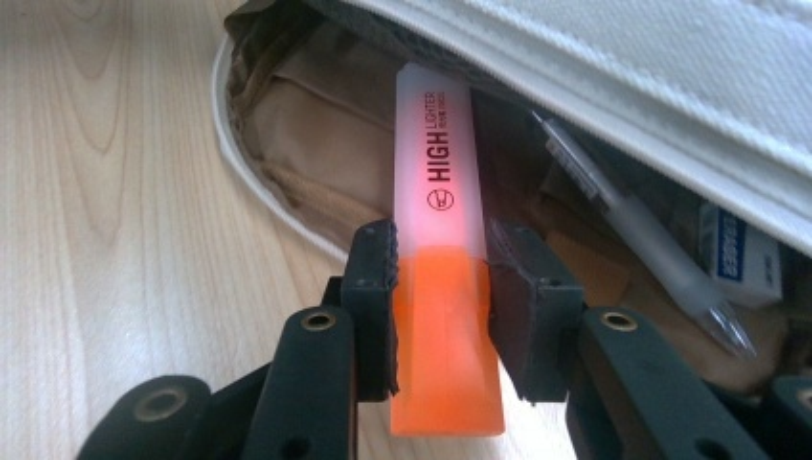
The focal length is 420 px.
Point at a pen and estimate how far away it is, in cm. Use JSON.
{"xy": [698, 296], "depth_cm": 12.0}
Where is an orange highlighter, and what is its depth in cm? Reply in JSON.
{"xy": [447, 403], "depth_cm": 7.4}
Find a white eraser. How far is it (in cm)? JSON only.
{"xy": [736, 248], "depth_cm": 12.4}
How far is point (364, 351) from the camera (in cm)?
7.1
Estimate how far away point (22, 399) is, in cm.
12.3
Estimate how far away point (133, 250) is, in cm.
14.3
